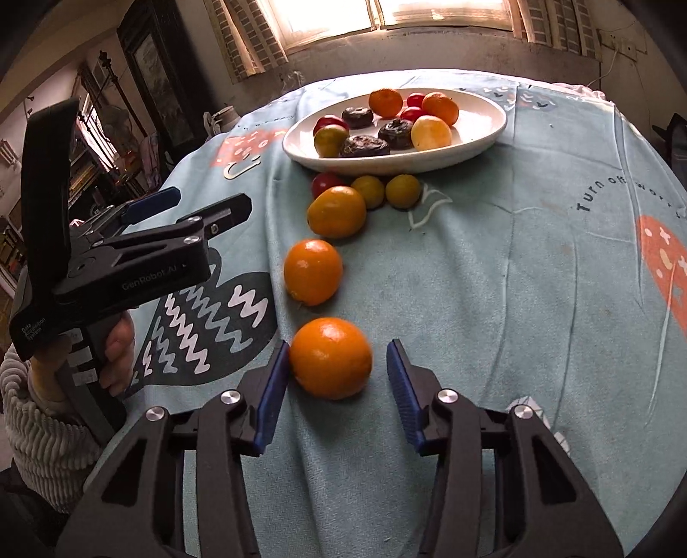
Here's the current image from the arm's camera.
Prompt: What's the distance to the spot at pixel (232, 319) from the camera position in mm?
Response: Roughly 173 millimeters from the viewpoint.

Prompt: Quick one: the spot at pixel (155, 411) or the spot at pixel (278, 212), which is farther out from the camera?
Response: The farther one is the spot at pixel (278, 212).

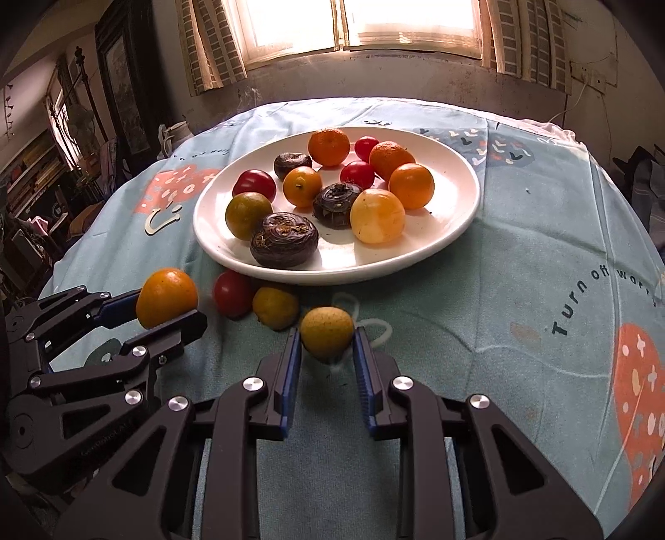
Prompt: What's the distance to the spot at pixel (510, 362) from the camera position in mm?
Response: Roughly 107 millimeters from the viewpoint.

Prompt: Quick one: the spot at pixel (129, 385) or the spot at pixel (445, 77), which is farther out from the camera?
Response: The farther one is the spot at pixel (445, 77).

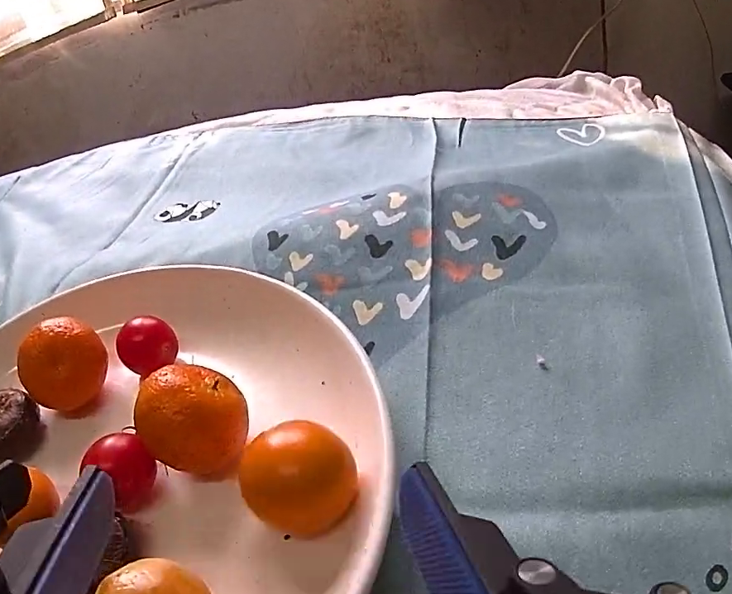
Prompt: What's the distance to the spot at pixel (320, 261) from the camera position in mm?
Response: Roughly 266 millimeters from the viewpoint.

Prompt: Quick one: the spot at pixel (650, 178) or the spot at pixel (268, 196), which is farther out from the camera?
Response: The farther one is the spot at pixel (268, 196).

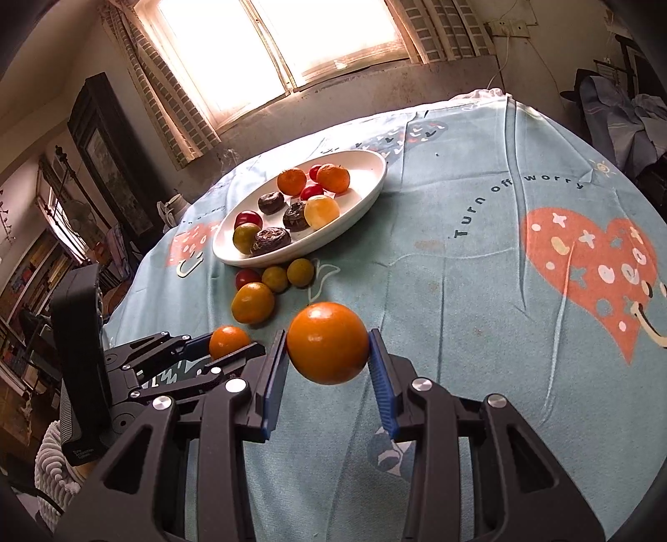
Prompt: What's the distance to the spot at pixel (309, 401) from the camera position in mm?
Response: Roughly 155 millimeters from the viewpoint.

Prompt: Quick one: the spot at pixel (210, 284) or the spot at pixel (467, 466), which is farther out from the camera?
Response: The farther one is the spot at pixel (210, 284).

